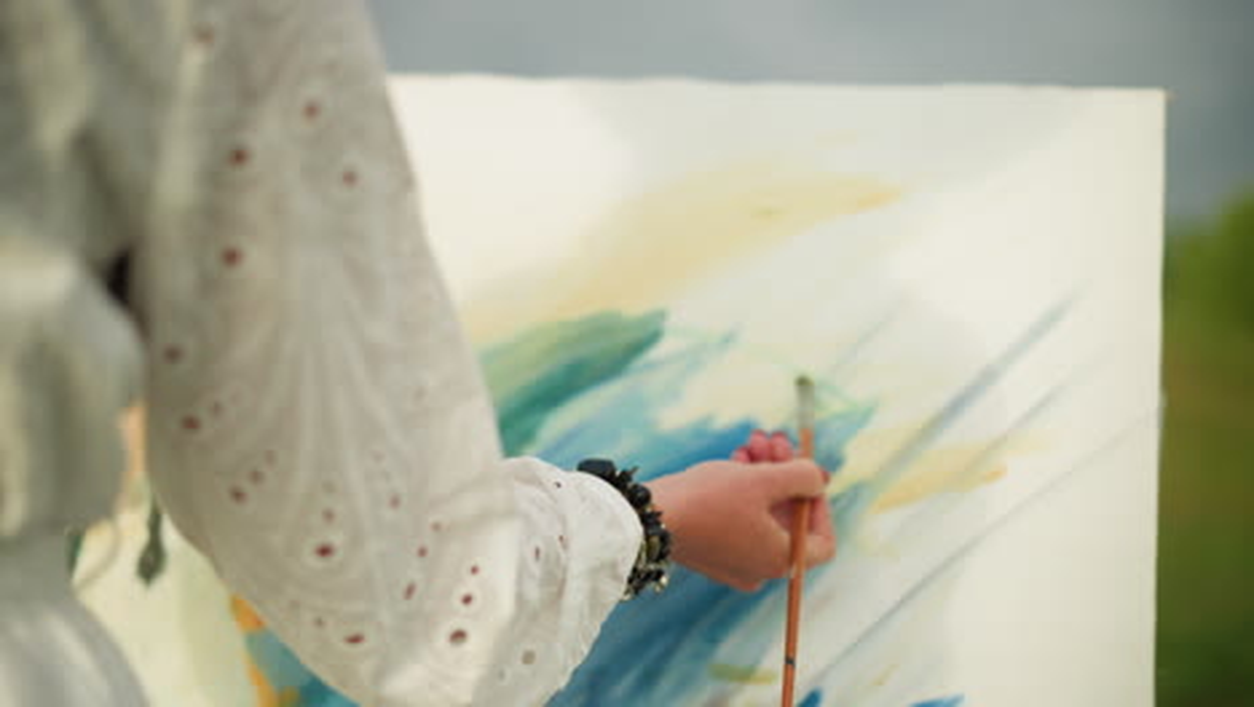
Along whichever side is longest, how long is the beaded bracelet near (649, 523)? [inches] 2.6 inches
